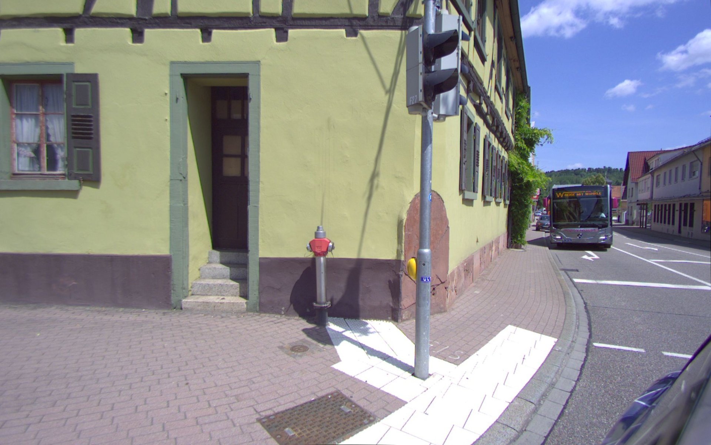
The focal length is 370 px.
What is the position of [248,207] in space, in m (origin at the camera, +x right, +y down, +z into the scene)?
(-1.38, -0.14, 4.97)

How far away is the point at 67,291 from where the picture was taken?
5095 millimetres

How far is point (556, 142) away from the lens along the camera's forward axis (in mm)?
14844

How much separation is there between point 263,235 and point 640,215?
69.2 metres

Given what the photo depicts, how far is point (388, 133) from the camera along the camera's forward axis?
16.0 ft

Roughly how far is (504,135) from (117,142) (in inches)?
514

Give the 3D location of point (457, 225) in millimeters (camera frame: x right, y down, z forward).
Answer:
(1767, 117, 6101)

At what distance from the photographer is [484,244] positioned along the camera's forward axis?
30.7 feet

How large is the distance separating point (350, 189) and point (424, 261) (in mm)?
1378

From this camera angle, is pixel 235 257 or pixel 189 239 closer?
pixel 189 239

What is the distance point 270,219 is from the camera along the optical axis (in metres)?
4.98

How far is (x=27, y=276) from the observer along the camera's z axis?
5109 millimetres

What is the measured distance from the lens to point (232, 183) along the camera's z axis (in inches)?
239

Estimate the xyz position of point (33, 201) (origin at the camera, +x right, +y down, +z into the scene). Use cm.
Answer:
(-438, -22, 508)

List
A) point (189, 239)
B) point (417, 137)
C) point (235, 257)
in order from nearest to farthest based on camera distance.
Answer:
point (417, 137), point (189, 239), point (235, 257)

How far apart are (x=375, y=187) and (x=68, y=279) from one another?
14.4ft

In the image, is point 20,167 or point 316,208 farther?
point 20,167

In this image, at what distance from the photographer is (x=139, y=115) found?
4.98m

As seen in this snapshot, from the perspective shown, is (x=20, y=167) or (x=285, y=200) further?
(x=20, y=167)

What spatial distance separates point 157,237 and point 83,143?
1.55 meters

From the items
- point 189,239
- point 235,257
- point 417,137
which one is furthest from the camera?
point 235,257

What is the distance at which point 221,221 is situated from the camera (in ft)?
20.0

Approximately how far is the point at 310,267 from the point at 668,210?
47.1 meters
